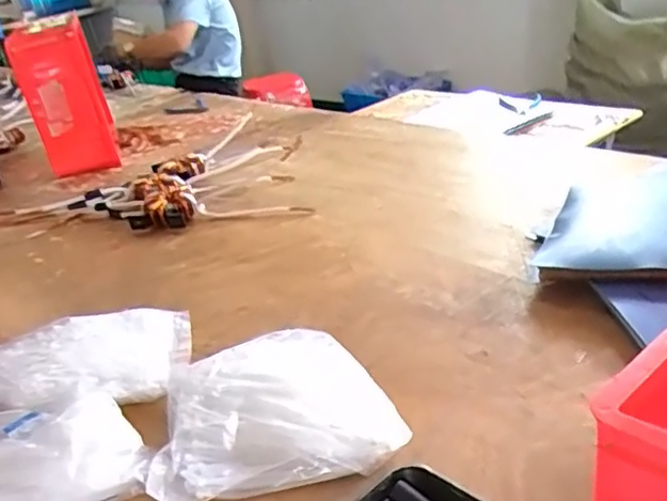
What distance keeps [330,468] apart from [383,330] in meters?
0.236

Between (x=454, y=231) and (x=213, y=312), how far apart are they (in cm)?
35.7

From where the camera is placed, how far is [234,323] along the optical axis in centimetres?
79.7

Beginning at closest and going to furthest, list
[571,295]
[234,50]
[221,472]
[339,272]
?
[221,472]
[571,295]
[339,272]
[234,50]

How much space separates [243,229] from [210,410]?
499 mm

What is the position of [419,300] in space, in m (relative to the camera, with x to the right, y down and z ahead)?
(0.103, 0.061, 0.787)

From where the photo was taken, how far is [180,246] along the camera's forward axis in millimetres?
1036

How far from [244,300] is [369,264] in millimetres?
177

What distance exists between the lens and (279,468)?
0.534m

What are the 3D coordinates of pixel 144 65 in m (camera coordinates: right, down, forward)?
(-0.649, -0.629, 2.329)

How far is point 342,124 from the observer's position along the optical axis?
1500mm

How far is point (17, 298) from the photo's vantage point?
96.8 centimetres

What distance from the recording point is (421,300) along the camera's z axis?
78.7 cm

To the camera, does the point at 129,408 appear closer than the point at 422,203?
Yes

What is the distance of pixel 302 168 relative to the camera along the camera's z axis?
1.277 m

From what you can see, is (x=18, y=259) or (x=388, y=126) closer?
(x=18, y=259)

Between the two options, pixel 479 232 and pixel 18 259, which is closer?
pixel 479 232

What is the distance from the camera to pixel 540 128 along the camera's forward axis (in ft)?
5.004

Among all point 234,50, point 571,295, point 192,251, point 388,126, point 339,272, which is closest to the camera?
point 571,295

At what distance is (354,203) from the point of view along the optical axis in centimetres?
110.2

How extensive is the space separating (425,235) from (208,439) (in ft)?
1.608

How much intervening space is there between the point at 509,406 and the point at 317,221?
0.526m

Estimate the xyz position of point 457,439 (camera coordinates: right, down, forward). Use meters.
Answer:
(0.110, 0.167, 0.574)
